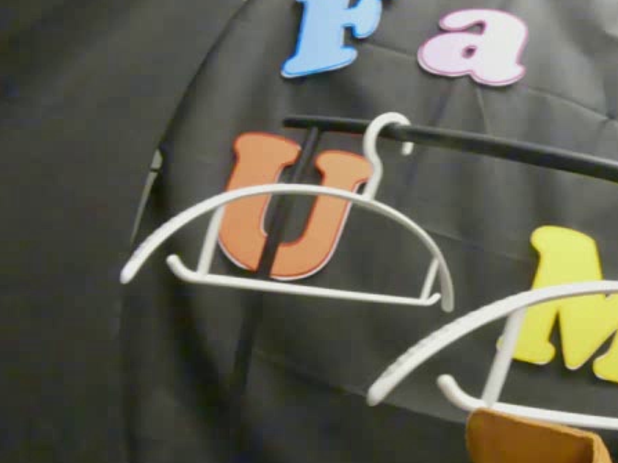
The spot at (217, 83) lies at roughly 90.5 cm from the camera.
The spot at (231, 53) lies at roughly 91.3 cm from the camera.
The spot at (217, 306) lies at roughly 88.2 cm from the camera.
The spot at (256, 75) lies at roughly 89.9 cm from the camera.
